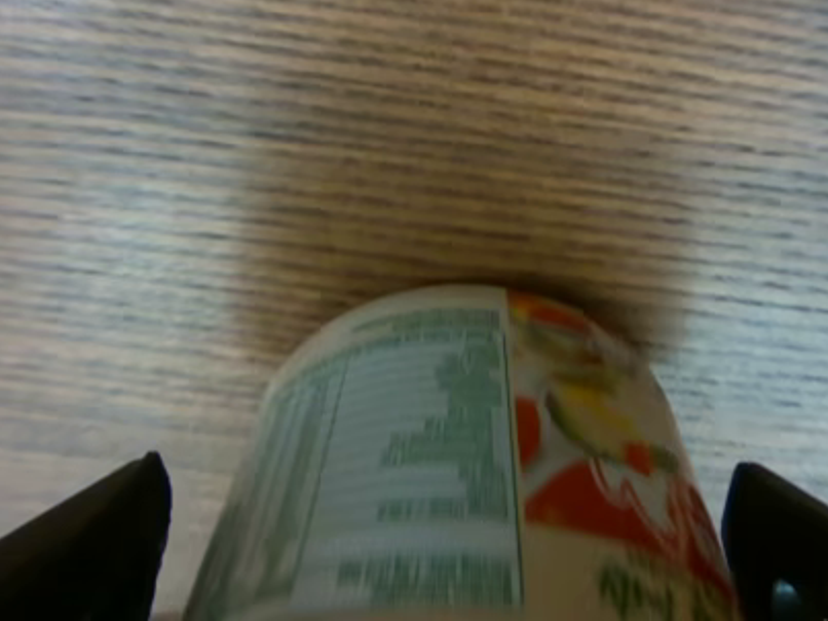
- TCP vertical move in camera frame for the printed label near (432, 418): up
- side shift to align with the printed label near (432, 418) (metres; count right as positive): -0.001
